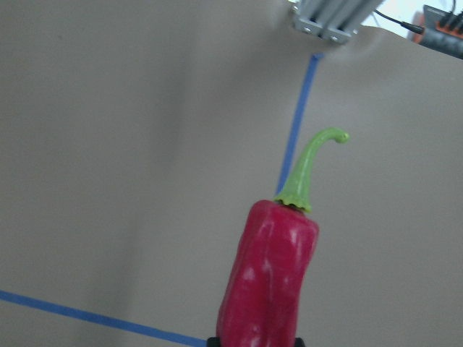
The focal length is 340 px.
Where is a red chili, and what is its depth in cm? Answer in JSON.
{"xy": [257, 314], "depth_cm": 12.6}
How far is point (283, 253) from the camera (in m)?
0.126
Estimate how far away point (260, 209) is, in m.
0.137
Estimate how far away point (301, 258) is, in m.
0.126
